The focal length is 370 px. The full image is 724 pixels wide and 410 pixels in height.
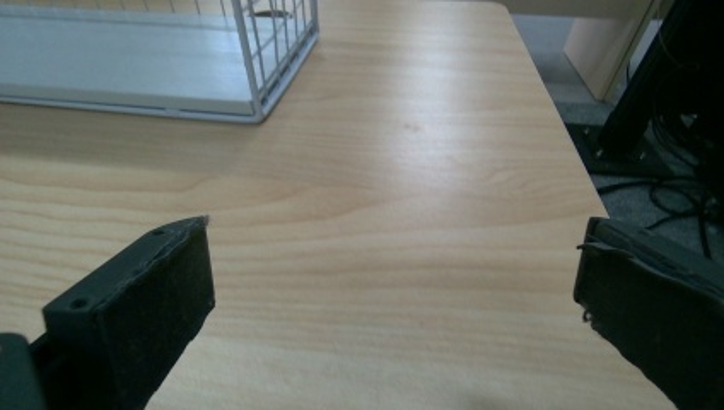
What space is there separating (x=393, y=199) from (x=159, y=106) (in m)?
0.162

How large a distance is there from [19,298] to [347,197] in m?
0.139

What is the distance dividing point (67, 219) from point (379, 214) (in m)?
0.149

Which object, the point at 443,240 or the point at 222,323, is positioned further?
the point at 443,240

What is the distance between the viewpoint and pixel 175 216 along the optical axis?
0.578 ft

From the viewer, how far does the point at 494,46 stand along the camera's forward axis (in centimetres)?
32.0

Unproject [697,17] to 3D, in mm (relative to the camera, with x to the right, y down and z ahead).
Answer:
(881, -489, 970)

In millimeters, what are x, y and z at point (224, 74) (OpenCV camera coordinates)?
(-93, -89, 251)

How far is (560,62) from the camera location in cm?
196.8

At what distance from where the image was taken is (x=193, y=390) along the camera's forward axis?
4.68 inches

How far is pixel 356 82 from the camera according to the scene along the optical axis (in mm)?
274

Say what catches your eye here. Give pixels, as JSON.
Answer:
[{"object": "wire rack", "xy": [256, 84]}]

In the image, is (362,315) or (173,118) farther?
(173,118)

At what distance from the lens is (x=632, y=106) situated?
1.161 m

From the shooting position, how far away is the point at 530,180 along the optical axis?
7.56 inches

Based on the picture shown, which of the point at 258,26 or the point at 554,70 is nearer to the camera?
the point at 258,26

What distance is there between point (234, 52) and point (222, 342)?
0.225 metres

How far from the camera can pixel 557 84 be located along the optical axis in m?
1.778
